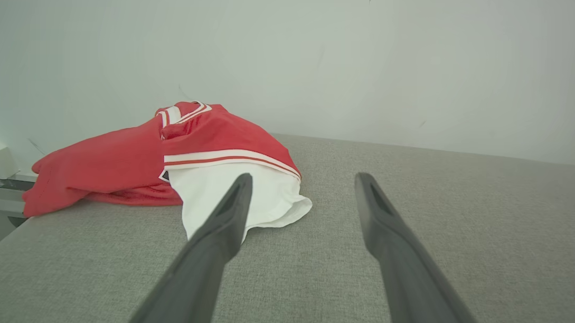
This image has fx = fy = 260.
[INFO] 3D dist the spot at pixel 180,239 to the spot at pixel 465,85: 25.5 inches
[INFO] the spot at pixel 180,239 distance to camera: 9.8 inches
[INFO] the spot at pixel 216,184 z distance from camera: 11.2 inches
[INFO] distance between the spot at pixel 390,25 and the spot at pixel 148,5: 20.1 inches
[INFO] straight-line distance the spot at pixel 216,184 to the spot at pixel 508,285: 11.9 inches
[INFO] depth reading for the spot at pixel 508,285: 8.3 inches
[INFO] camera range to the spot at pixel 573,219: 11.4 inches
